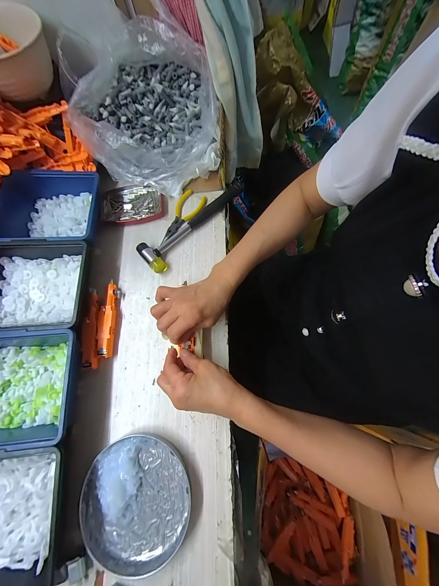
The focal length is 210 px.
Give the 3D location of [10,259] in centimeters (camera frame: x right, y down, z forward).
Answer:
(-35.4, -5.6, 36.4)

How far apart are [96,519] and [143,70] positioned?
0.771 metres

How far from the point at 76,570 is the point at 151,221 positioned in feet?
1.661

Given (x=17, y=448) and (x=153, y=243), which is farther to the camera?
(x=153, y=243)

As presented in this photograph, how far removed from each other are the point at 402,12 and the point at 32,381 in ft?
6.027

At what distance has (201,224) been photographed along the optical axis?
1.325 ft

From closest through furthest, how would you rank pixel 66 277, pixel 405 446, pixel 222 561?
pixel 405 446
pixel 222 561
pixel 66 277

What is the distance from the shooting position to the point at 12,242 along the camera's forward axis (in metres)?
0.345

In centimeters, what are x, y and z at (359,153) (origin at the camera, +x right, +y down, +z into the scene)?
(14.5, -14.4, 22.2)

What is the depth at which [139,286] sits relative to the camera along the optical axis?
0.386 metres

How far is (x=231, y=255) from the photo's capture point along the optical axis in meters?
0.322

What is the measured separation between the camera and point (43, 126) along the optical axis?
413mm

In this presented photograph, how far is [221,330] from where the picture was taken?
347mm

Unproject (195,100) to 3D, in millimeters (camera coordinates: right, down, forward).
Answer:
(-50, -393, 439)

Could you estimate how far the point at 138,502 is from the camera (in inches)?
11.40

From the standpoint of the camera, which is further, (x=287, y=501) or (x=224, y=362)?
(x=287, y=501)

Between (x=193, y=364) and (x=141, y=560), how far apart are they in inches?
9.97

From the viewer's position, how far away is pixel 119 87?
0.431 meters

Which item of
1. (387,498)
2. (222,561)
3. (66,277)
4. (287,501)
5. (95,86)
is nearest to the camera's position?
(387,498)

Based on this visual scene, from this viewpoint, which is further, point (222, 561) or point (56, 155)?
point (56, 155)

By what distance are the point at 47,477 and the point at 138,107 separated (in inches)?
24.96

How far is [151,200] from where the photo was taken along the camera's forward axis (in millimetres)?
428

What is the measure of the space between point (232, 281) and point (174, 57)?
0.449m
